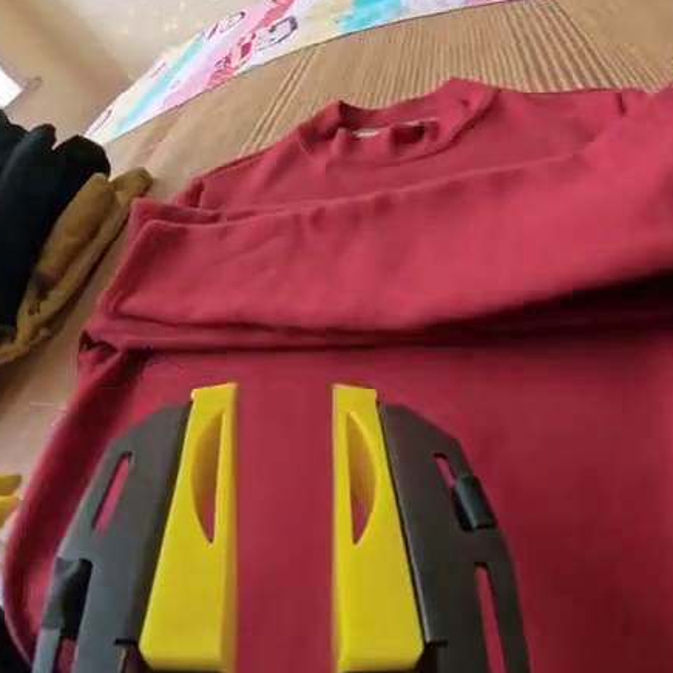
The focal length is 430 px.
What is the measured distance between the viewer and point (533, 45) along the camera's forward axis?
0.41 meters

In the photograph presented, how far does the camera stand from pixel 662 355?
17.8 cm

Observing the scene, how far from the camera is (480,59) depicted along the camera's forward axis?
428mm

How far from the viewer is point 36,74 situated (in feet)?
4.37

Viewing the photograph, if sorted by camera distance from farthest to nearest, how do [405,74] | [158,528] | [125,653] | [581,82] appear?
[405,74], [581,82], [158,528], [125,653]

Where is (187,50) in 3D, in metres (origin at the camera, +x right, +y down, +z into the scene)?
(-0.443, -0.942, 1.213)

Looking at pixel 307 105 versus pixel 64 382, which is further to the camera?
pixel 307 105

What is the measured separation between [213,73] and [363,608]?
1.02 metres

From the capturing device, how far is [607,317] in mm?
195

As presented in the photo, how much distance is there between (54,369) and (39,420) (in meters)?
0.06

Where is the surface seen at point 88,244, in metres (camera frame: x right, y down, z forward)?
(-0.309, -0.126, 0.496)

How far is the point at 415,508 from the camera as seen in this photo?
0.08 m

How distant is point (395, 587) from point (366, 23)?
2.692 feet

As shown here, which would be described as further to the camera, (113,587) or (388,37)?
(388,37)

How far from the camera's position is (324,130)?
0.40 m

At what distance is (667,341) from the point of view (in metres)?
0.18

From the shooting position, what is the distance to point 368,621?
0.06 m

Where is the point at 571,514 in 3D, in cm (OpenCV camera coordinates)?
(9.9, 6.9, 15.7)

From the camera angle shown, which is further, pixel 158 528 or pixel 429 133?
pixel 429 133

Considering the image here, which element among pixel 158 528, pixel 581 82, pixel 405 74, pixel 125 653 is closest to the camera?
pixel 125 653

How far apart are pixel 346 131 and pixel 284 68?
368 mm

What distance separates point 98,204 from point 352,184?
35.5 cm

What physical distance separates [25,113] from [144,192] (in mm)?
1372
